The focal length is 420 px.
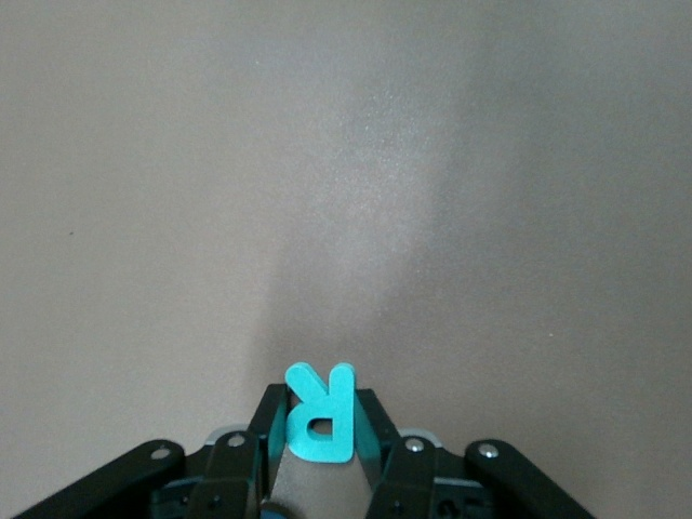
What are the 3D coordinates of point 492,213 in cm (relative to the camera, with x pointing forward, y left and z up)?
(16.0, -5.5, 1.9)

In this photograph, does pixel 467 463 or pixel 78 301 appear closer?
pixel 467 463

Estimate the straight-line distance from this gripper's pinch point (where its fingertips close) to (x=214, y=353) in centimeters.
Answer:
5.1

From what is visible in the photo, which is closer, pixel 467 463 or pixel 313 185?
pixel 467 463

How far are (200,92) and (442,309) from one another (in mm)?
137

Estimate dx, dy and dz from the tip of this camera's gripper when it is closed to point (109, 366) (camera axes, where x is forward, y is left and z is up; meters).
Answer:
(0.004, 0.087, 0.021)

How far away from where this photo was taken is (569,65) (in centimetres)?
16.4

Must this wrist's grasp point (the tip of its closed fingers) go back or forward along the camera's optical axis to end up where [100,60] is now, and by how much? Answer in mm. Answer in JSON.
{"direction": "forward", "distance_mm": 24}

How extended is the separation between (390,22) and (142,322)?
0.161 meters

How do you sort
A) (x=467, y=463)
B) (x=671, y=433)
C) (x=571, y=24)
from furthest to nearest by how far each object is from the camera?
(x=571, y=24), (x=671, y=433), (x=467, y=463)

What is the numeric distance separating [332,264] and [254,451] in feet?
0.243

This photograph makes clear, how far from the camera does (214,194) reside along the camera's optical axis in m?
0.173

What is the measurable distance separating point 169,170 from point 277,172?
47 millimetres

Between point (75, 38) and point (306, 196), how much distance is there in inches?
5.30

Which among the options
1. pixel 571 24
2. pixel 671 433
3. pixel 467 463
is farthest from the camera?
pixel 571 24

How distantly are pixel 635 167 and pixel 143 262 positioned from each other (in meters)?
0.197

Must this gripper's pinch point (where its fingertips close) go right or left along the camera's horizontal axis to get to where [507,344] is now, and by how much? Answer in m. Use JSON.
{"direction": "right", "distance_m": 0.068}

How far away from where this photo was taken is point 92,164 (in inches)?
7.14

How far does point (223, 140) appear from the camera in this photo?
0.577ft

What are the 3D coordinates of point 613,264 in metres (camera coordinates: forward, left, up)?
(0.152, -0.097, 0.000)

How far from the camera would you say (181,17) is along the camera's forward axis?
0.610 ft

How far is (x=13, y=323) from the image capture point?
175 mm

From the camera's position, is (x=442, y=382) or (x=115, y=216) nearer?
(x=442, y=382)

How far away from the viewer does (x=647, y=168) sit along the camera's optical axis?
156 millimetres

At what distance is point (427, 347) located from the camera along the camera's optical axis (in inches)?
6.14

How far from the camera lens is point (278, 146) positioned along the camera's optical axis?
0.173 metres

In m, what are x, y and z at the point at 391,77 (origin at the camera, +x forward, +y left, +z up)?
(0.171, -0.017, 0.077)
